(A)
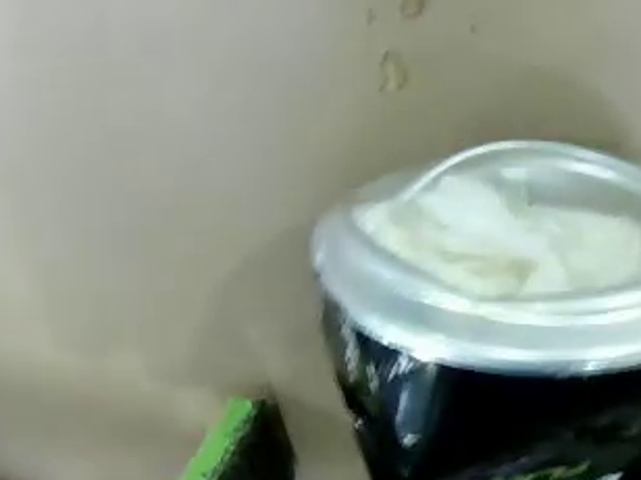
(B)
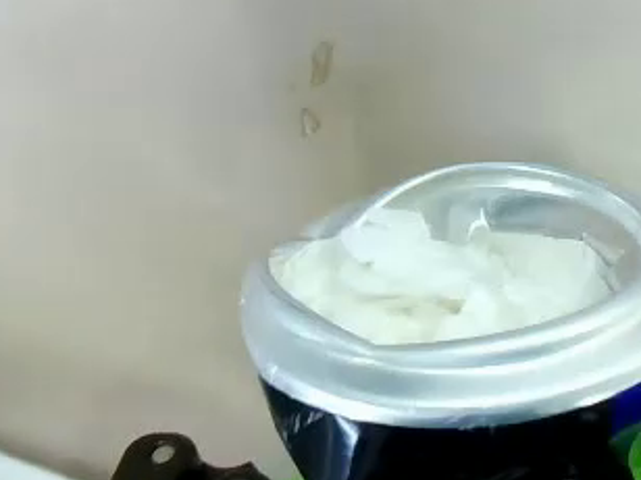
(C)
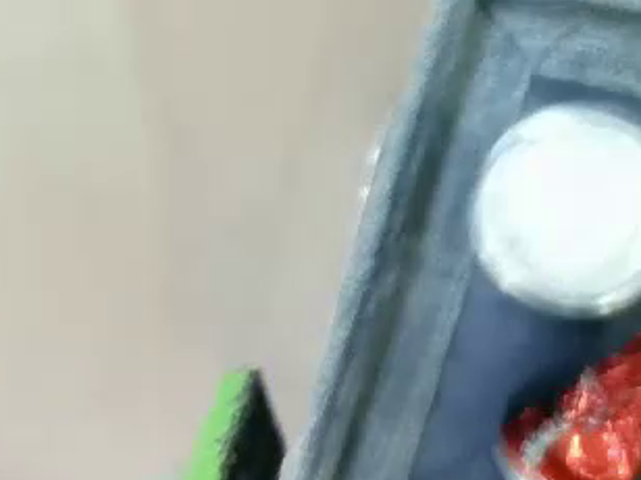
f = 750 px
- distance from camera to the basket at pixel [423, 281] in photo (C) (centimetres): 31.7
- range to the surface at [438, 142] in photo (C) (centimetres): 29.5
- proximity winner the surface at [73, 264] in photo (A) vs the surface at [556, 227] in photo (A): surface at [556, 227] in photo (A)
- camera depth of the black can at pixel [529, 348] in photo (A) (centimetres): 8.6
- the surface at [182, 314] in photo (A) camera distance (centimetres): 13.8
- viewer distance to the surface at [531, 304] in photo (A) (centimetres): 8.9
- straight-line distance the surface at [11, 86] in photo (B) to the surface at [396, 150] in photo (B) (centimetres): 9.9
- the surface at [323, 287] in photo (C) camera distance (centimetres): 34.4
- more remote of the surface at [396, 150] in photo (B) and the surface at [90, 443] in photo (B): surface at [90, 443] in photo (B)
